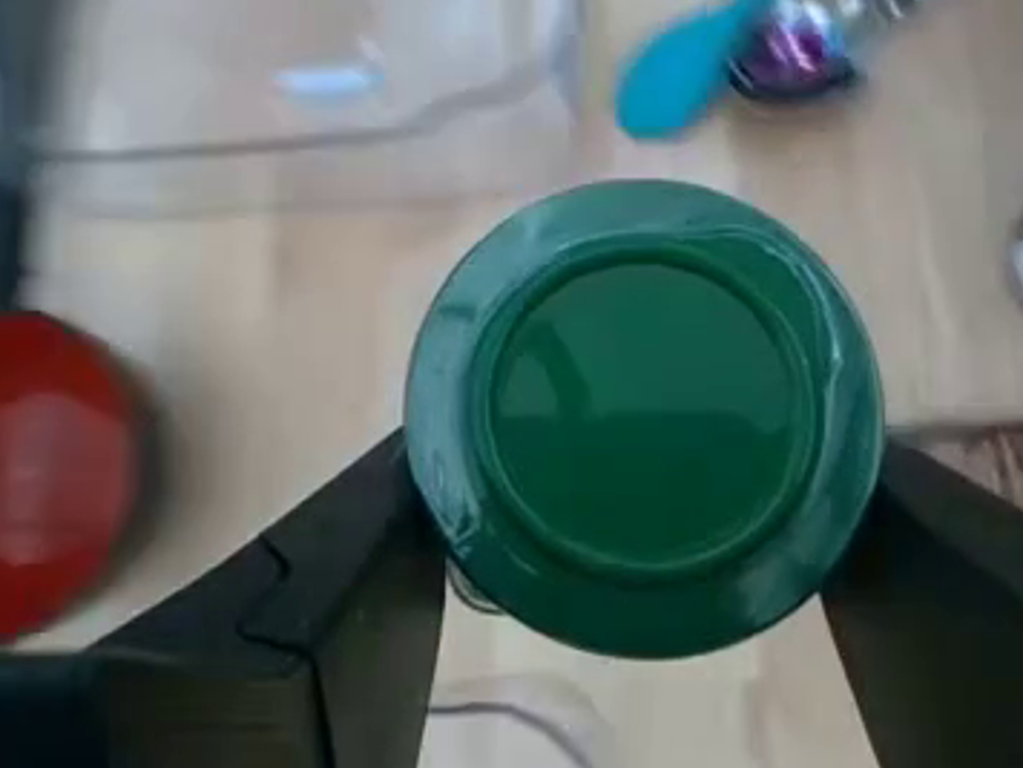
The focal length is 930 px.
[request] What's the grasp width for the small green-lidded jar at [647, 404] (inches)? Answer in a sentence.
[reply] It's about 1.7 inches across.
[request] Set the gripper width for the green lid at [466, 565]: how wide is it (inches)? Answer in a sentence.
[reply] It measures about 1.7 inches.
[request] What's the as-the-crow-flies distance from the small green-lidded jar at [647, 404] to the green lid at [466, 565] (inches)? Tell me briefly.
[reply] Approximately 0.9 inches.
